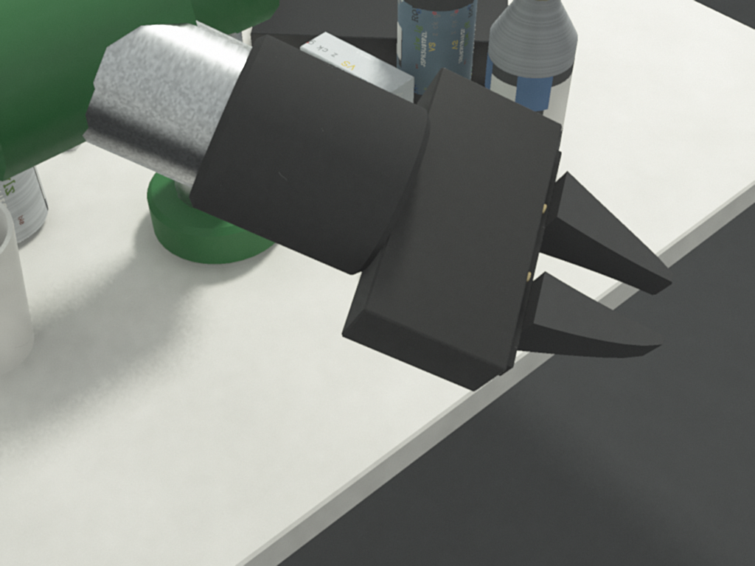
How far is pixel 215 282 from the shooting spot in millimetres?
691

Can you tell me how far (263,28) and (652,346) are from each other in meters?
0.528

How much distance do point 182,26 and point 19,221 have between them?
38.6 cm

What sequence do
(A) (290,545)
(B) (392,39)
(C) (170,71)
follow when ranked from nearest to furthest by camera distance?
1. (C) (170,71)
2. (A) (290,545)
3. (B) (392,39)

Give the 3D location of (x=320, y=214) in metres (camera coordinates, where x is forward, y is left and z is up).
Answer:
(0.365, 0.021, 0.025)

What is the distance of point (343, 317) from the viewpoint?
26.33 inches

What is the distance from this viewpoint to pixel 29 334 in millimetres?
640

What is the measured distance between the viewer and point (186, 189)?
2.234 feet

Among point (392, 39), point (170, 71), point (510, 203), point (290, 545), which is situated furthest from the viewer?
point (392, 39)

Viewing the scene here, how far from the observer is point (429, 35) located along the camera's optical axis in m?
0.736

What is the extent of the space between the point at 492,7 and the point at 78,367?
465 mm

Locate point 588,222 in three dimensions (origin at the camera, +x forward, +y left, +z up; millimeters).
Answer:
(413, -89, 25)

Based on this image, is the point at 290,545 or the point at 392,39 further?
the point at 392,39

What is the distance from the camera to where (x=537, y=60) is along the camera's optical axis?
68.7cm

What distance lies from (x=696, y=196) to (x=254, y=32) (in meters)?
0.381

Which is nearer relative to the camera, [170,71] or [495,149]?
[170,71]

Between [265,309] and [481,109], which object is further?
[265,309]

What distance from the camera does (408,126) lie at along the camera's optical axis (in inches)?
14.58

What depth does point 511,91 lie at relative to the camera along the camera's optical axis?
0.711 m

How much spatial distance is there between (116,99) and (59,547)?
0.990 feet

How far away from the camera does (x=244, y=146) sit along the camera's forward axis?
354 millimetres

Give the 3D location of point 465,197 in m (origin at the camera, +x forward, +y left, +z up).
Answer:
(0.394, -0.035, 0.034)

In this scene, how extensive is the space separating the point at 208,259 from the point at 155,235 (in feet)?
0.166
